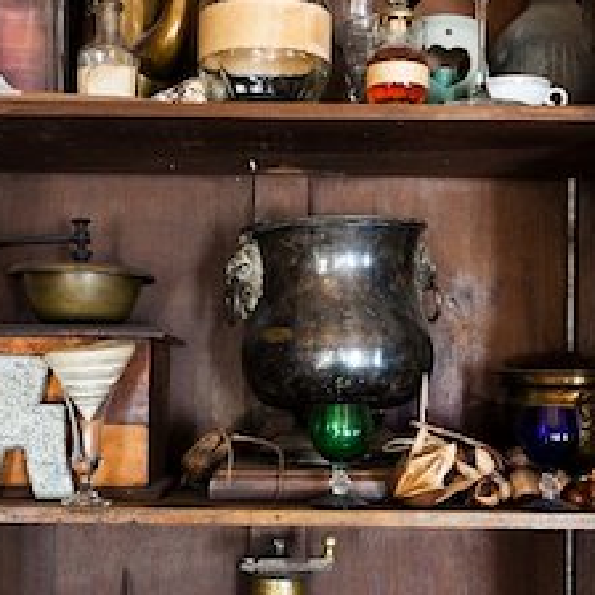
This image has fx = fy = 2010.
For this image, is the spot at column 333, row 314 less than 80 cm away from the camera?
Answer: No.
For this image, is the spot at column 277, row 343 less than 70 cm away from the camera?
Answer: No.
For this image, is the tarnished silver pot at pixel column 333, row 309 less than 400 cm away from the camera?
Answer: Yes.
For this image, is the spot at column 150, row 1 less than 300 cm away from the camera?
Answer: Yes.
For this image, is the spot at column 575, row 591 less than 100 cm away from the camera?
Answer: No.
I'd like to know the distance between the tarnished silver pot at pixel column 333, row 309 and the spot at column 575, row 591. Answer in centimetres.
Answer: 38 cm.
